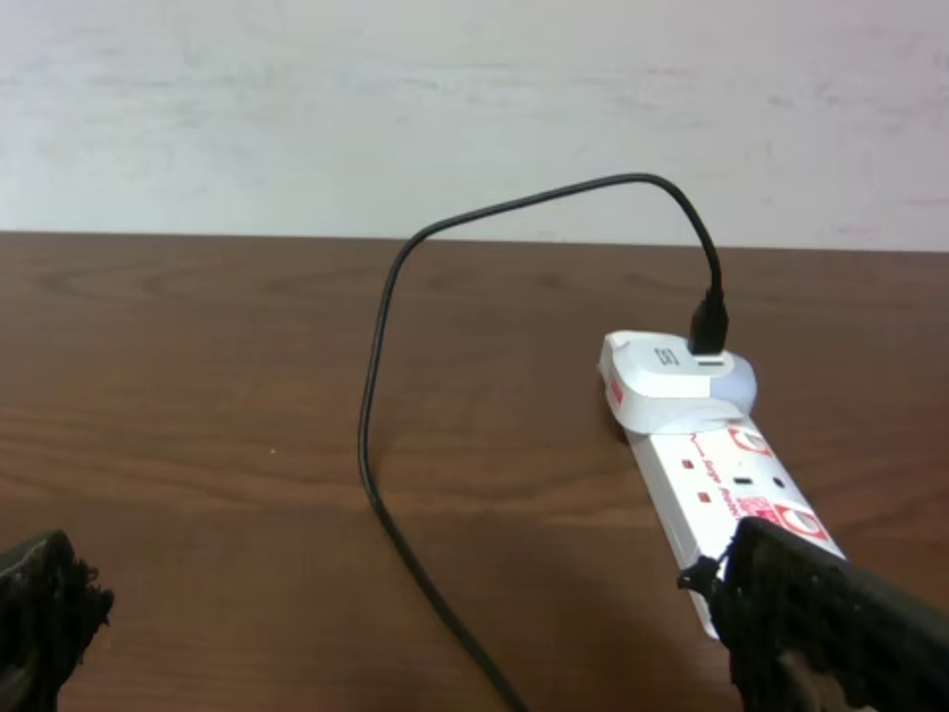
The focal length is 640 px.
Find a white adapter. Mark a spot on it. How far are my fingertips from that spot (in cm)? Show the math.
Where the fingertips would meet: pixel (388, 589), depth: about 9.5 cm
White adapter: pixel (679, 396), depth: about 31.6 cm
Forward = object depth - fingertip depth = 31.6 - 9.5 = 22.1 cm
Right of the fingertips: about 14.3 cm
Down from the fingertips: about -1.3 cm
Straight-line distance = sqrt(forward^2 + right^2 + down^2) = sqrt(22.1^2 + 14.3^2 + (-1.3)^2) = 26.4 cm
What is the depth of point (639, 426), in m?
0.33
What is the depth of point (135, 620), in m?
0.27
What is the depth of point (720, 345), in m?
0.33
